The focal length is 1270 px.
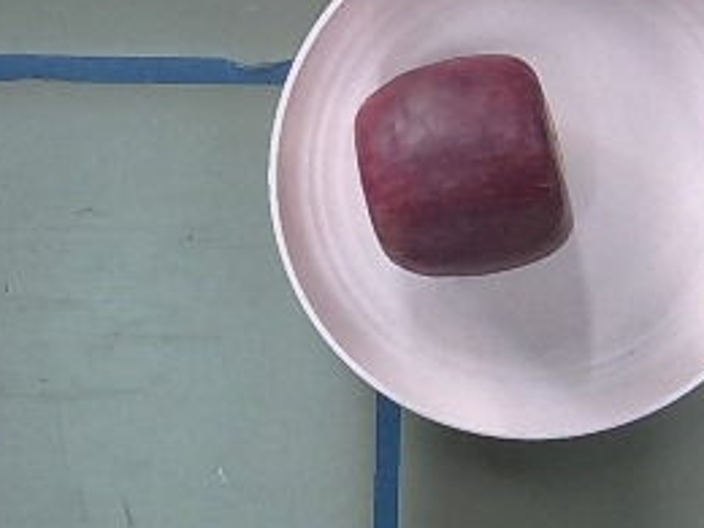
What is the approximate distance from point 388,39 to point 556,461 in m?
0.18

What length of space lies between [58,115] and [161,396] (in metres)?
0.12

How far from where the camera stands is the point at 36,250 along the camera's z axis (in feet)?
1.63

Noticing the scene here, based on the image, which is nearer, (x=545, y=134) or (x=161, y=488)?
(x=545, y=134)

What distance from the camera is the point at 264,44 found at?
1.571 ft

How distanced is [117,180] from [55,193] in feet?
0.08

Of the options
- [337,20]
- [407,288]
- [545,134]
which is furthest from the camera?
[407,288]

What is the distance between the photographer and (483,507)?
0.52 m

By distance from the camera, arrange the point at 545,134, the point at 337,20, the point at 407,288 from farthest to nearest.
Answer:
the point at 407,288, the point at 337,20, the point at 545,134

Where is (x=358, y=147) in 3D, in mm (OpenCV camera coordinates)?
(2, -39, 425)

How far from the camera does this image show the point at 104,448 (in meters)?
0.51

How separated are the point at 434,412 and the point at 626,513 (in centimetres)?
10.0

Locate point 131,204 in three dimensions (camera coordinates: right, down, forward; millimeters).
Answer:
(-85, -23, 491)

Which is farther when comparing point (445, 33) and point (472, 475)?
point (472, 475)

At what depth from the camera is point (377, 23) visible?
1.511ft

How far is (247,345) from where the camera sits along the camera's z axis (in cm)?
50.2

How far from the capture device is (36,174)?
49.0cm

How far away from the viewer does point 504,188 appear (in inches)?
15.86

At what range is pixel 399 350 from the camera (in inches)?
19.14

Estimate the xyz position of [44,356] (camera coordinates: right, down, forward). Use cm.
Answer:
(-12.2, 3.6, 50.4)

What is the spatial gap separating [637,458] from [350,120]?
17.9 cm

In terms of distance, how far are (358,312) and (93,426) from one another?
4.67 inches

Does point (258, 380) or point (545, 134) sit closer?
point (545, 134)
